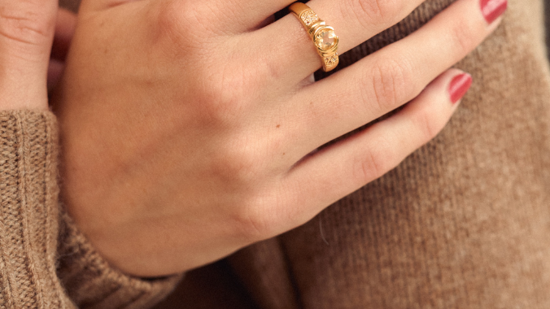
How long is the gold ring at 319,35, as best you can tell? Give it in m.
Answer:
0.020 m
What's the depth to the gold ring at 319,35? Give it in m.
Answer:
0.237 m
